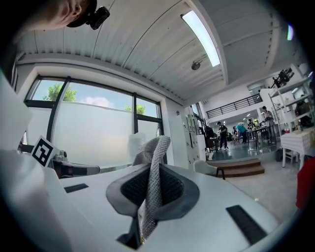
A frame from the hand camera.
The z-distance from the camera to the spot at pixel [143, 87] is 1.81 m.
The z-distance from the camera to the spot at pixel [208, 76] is 1.68 m.
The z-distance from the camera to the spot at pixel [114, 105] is 1.54 m.
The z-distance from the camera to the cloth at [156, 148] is 0.11 m.
